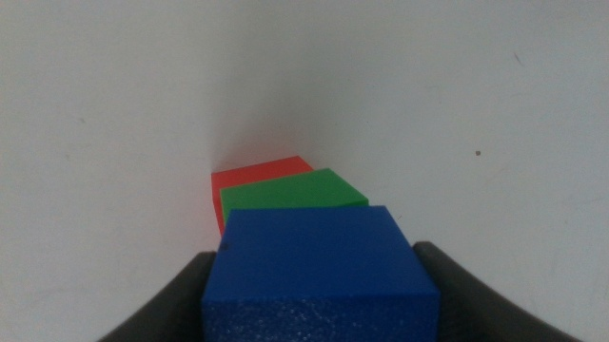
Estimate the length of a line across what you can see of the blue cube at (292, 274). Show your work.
True span ~ 5.1 cm
Endpoints: (210, 274), (426, 274)
Apparent span = 426 - 210 = 216 px
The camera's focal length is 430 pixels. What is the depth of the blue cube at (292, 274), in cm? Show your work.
Distance = focal length * true span / apparent span = 430 * 5.1 / 216 = 10.2 cm
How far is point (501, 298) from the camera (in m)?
0.087
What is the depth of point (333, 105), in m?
0.234
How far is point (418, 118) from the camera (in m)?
0.245
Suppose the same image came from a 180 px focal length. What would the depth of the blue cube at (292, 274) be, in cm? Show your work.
Distance = focal length * true span / apparent span = 180 * 5.1 / 216 = 4.2 cm
